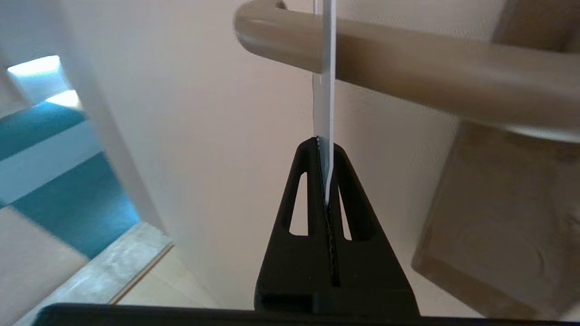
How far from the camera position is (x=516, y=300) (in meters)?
0.148

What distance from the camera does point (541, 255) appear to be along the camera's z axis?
128 millimetres

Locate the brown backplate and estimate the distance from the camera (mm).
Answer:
(498, 217), 135 mm

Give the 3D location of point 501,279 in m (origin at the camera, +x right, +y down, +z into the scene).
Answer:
(0.109, 0.058, 0.148)

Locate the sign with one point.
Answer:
(324, 104)

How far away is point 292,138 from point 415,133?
0.359 feet

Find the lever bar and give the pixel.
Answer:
[408,68]

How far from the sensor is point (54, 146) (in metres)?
1.913

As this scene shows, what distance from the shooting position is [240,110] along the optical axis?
28.3 centimetres

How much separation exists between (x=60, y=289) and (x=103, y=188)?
593 mm

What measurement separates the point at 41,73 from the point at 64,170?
1304mm

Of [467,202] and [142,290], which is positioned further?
[142,290]

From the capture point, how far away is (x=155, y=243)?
1.242 metres

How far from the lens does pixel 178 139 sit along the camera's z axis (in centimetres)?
46.6

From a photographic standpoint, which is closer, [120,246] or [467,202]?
[467,202]

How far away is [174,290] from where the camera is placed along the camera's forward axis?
1091 millimetres

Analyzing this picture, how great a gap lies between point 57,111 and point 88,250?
1662mm

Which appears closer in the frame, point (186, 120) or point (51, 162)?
point (186, 120)

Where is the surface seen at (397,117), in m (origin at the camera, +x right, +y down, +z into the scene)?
(0.060, -0.027, 0.162)

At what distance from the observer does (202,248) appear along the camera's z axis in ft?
2.475
